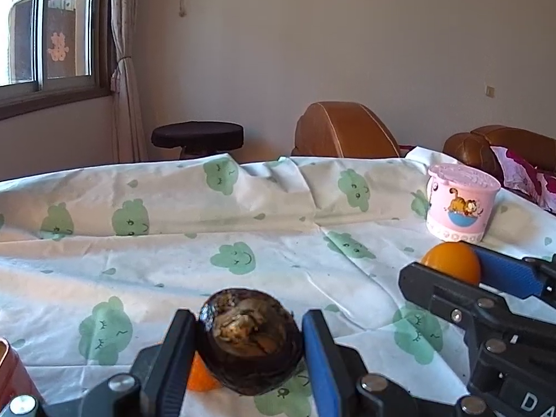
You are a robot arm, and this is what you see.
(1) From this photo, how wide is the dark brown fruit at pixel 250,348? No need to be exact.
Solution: Looks like 4 centimeters.
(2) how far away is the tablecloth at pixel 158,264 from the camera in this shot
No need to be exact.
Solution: Roughly 32 centimeters.
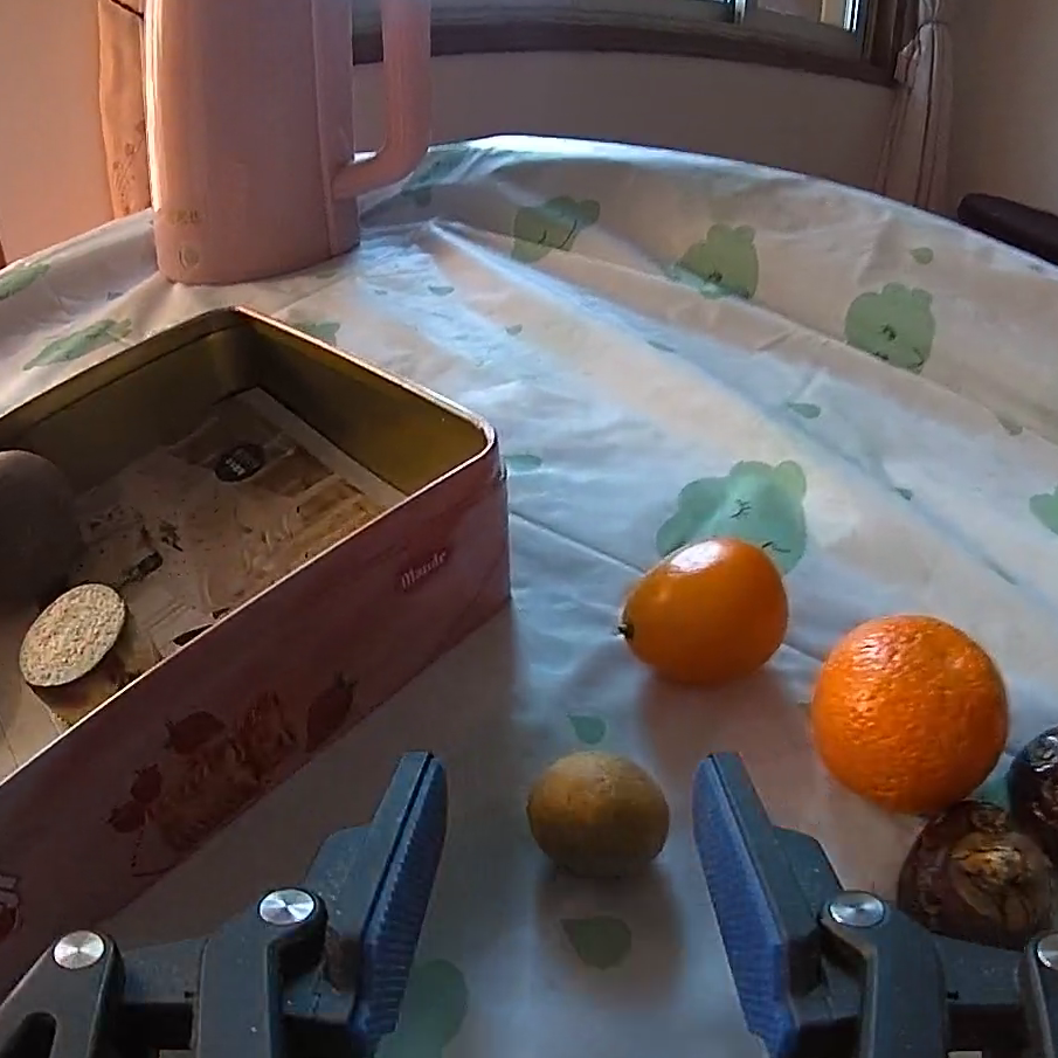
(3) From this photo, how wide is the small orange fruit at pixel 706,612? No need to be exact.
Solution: Looks like 4 centimeters.
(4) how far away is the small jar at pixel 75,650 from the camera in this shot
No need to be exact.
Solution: Roughly 13 centimeters.
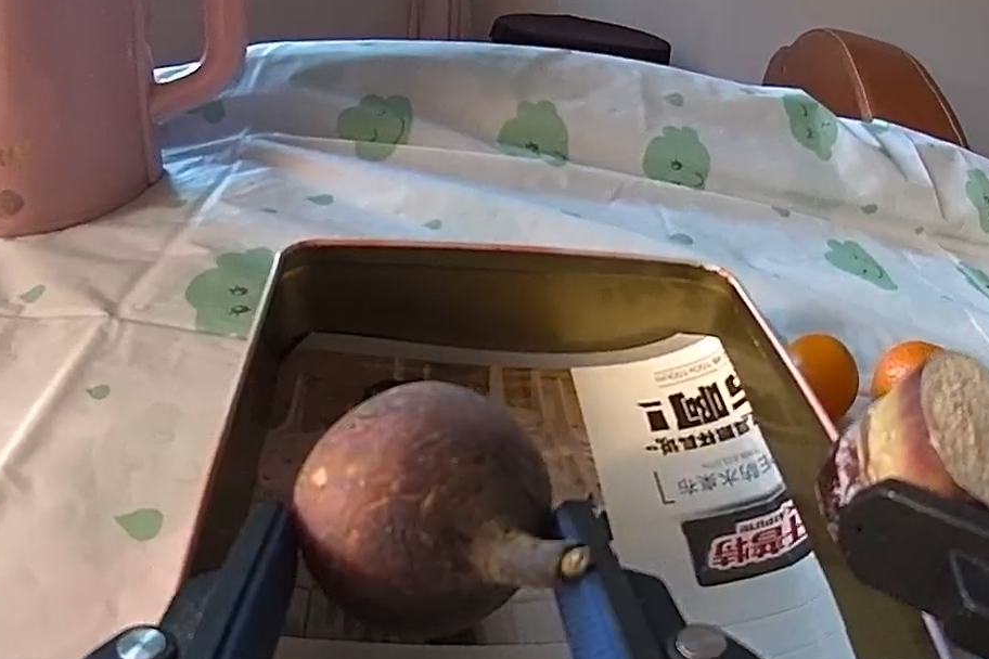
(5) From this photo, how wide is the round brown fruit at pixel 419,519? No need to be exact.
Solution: Looks like 5 centimeters.
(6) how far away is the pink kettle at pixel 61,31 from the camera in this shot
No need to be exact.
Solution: Roughly 26 centimeters.
